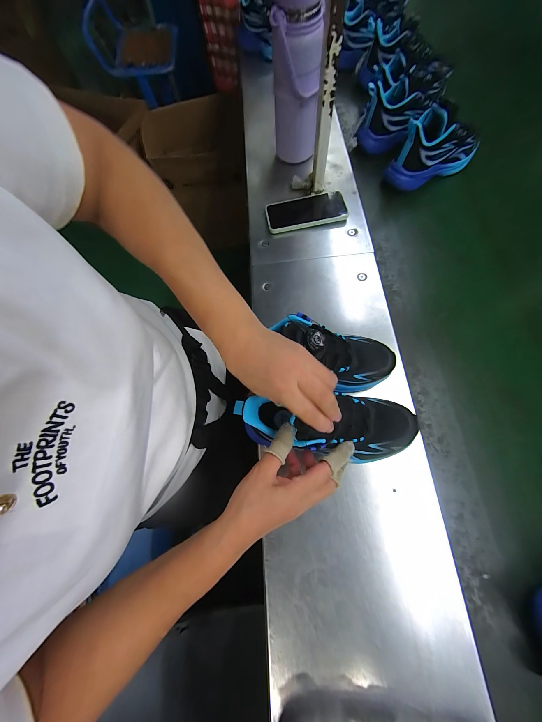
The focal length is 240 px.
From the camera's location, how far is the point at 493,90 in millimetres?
640

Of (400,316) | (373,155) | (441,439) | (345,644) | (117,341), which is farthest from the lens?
(373,155)

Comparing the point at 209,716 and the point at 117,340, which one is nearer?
the point at 117,340

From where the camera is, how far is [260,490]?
237 millimetres

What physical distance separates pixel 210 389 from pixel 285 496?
19.1 centimetres

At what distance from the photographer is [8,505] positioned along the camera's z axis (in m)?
0.117

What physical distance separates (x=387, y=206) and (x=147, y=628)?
0.775 meters

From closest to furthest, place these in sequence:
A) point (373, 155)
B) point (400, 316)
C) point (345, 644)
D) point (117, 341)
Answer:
point (117, 341) → point (345, 644) → point (400, 316) → point (373, 155)

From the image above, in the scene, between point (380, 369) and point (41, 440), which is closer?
point (41, 440)

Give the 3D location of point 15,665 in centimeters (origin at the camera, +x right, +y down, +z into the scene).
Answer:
(-13.6, 16.2, 13.0)

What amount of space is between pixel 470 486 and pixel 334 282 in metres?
0.378

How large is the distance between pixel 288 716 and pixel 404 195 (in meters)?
0.882

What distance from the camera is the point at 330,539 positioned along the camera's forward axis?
319mm

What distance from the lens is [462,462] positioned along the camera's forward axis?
1.176 feet

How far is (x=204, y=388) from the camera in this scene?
0.348 m

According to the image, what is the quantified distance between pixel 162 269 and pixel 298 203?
411mm

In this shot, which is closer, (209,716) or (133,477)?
(133,477)

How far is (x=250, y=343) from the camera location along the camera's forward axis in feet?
0.760

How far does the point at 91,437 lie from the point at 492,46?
3.711ft

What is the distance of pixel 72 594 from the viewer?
15.1 cm

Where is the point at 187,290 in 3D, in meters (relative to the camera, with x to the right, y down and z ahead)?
(-0.080, -0.069, 0.236)

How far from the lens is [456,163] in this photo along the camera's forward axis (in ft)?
1.749

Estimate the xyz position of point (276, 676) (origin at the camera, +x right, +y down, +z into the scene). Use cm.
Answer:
(0.6, 36.1, 27.9)
